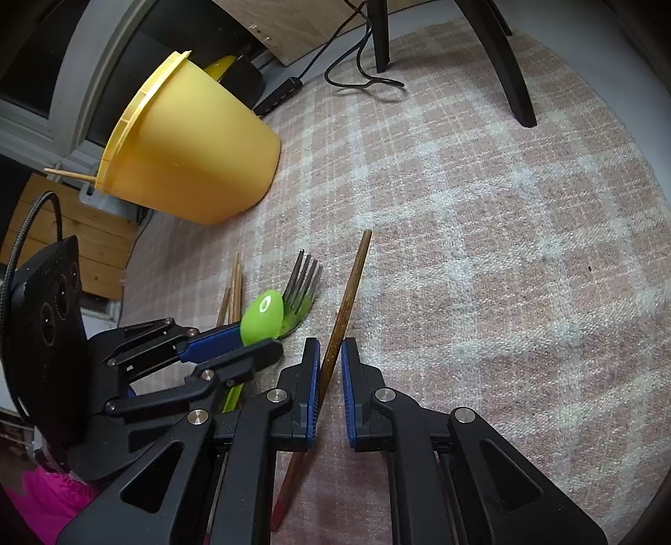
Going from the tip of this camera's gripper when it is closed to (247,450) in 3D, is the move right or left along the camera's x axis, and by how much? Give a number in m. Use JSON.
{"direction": "left", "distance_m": 0.023}

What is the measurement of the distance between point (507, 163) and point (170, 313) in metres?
0.365

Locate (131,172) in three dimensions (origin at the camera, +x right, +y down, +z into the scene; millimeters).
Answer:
(-150, -80, 139)

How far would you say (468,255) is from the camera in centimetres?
11.1

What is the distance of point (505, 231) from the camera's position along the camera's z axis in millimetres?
102

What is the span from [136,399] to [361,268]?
0.440ft

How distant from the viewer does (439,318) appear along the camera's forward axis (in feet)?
0.367

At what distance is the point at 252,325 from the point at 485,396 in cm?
13.0

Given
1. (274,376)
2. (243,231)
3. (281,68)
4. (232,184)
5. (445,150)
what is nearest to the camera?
(445,150)

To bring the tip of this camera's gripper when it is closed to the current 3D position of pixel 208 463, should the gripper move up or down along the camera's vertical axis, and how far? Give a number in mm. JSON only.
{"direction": "down", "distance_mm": 17}

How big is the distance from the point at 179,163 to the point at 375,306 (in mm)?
167

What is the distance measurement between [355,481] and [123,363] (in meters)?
0.153

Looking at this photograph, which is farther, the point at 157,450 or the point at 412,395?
the point at 412,395

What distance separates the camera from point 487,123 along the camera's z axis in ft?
0.380

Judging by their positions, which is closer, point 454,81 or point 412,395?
point 412,395

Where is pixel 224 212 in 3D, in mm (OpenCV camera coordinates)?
(-102, -63, 226)

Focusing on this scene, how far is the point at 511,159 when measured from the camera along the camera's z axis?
4.11 inches

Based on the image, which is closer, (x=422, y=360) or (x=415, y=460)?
(x=415, y=460)

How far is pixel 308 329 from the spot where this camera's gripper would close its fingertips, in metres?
0.029

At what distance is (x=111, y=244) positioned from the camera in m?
0.535

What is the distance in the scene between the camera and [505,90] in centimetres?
9.4

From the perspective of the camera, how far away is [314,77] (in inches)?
9.55

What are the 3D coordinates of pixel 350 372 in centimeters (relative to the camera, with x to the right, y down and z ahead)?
(0.7, 3.6, 9.4)

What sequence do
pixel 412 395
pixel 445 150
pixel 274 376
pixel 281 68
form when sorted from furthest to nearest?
pixel 281 68 → pixel 274 376 → pixel 445 150 → pixel 412 395

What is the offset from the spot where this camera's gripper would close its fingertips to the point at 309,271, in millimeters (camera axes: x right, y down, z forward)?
(-14, -41, 25)

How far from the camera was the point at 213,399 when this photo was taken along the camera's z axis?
10.8cm

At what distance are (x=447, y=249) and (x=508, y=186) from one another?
0.162 ft
